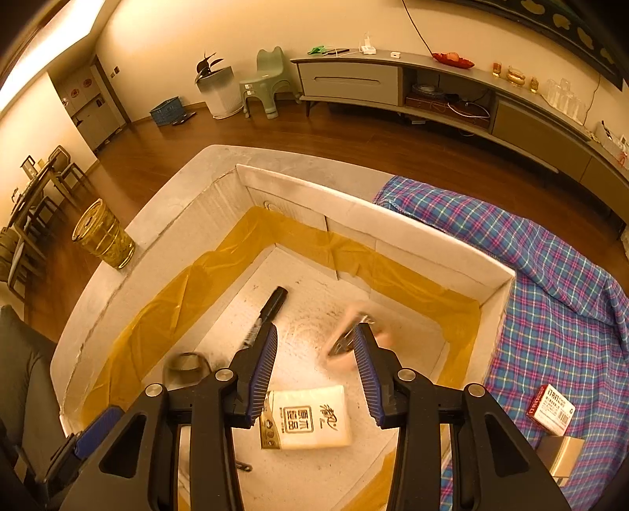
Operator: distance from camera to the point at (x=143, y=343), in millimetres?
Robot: about 173 millimetres
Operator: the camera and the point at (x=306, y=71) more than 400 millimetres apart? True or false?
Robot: true
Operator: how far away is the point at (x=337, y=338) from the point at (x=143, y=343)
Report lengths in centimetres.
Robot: about 18.2 centimetres
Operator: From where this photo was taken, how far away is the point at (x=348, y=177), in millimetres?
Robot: about 334 millimetres
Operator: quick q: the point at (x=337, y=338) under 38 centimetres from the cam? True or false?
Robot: true
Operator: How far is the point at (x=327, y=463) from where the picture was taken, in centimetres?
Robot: about 15.7 centimetres
